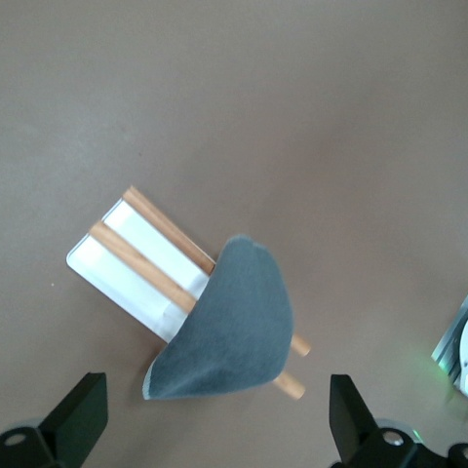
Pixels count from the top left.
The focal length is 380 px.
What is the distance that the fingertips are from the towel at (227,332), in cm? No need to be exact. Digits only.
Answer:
15
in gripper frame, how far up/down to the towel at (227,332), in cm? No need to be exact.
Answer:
down: 3
